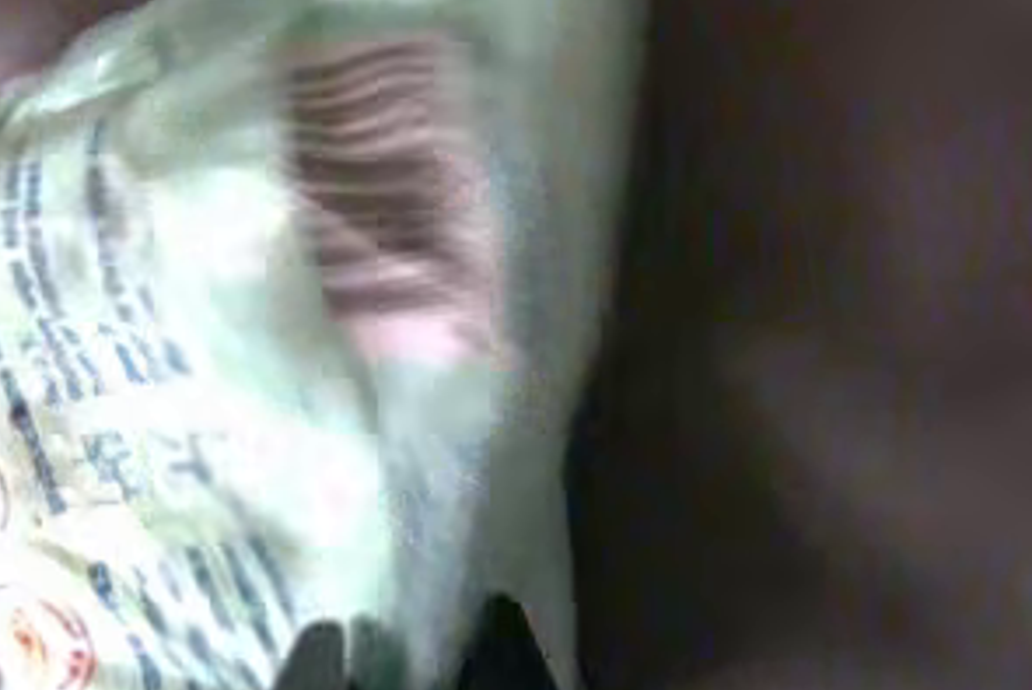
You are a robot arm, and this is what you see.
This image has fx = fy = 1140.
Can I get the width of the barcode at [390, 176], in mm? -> 17 millimetres
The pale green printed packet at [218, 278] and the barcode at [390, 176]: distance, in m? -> 0.019 metres
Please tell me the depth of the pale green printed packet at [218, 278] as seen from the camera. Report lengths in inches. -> 4.4 inches
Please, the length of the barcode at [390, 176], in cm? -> 3.0 centimetres
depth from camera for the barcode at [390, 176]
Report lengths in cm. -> 10.8 centimetres
